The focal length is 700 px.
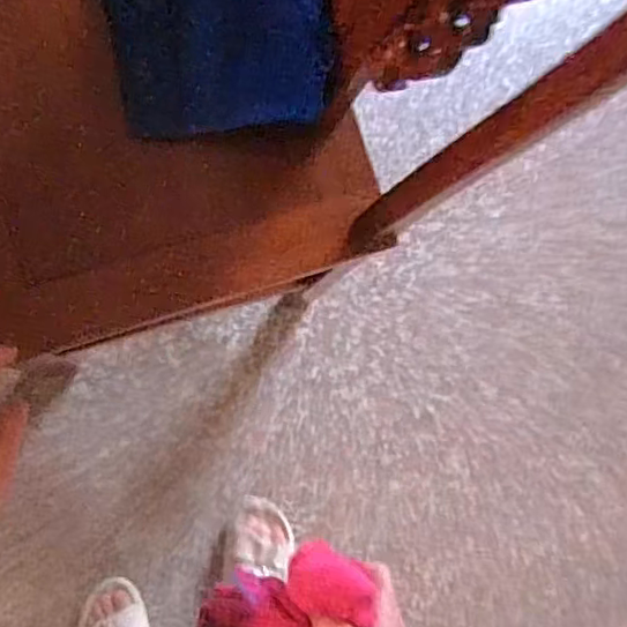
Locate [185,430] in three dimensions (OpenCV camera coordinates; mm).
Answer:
(-201, 181, 1060)

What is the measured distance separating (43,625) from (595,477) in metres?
0.896

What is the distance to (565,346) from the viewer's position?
1212 mm

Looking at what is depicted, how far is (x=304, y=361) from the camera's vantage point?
1.125 m

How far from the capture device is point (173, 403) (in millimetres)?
1061

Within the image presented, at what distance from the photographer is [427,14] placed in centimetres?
49.8

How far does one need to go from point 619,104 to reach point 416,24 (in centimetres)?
85.1

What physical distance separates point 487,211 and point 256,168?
0.615 meters

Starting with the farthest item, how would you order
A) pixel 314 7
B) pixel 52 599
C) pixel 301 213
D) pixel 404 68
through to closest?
pixel 52 599 > pixel 301 213 > pixel 314 7 > pixel 404 68

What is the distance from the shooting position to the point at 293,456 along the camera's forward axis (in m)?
1.096

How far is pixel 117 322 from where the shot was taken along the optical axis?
0.711 metres

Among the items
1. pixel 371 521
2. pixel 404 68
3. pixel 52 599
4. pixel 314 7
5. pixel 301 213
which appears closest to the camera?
pixel 404 68

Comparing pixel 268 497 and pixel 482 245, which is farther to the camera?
pixel 482 245

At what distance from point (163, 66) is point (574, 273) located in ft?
2.656

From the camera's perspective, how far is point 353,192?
694mm

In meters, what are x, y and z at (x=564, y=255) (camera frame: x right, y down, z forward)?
(0.401, -0.093, 1.224)

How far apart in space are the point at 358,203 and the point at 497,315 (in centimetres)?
57.3

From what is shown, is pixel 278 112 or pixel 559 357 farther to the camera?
pixel 559 357

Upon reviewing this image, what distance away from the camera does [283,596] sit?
22.43 inches

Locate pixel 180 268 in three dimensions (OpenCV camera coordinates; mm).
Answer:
(-140, -46, 714)

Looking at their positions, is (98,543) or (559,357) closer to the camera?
(98,543)

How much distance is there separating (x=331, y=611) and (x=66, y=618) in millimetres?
646

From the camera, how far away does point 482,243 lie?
120.5 cm
